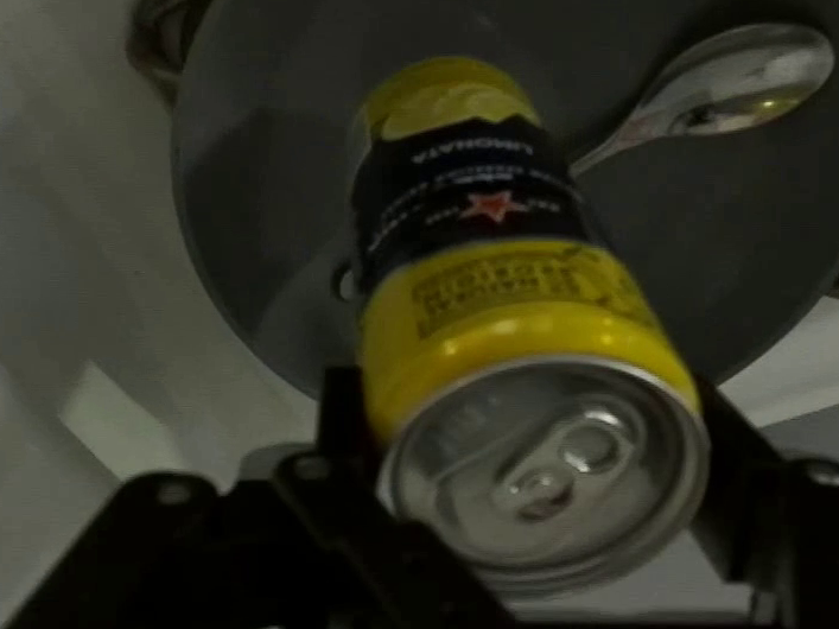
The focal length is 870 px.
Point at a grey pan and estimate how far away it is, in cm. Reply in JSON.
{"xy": [724, 255], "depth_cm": 29.4}
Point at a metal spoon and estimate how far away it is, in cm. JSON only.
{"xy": [754, 78], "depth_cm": 25.6}
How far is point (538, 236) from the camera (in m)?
0.153
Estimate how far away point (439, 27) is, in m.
0.271
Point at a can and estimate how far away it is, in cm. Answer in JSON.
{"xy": [487, 208], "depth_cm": 16.1}
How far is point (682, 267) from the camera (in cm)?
30.4
